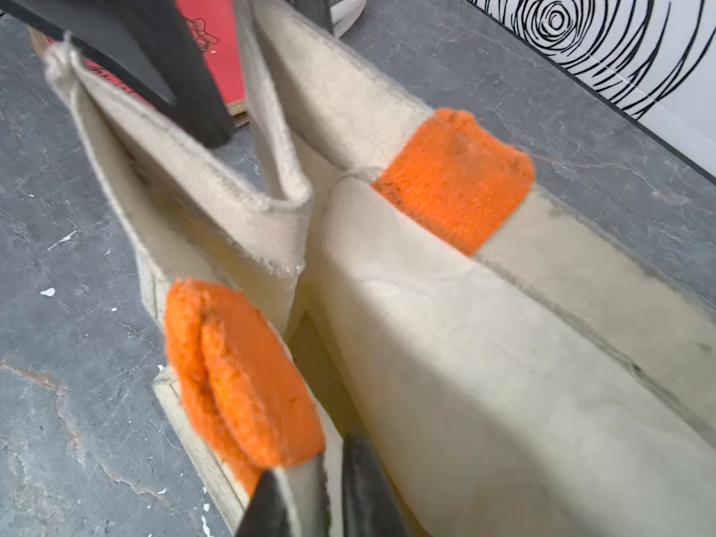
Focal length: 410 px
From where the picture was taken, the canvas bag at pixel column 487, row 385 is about 6 in away.
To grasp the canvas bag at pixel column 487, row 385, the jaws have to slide right.
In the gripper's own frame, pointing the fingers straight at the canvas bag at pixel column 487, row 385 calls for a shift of 2 in right and 1 in down.
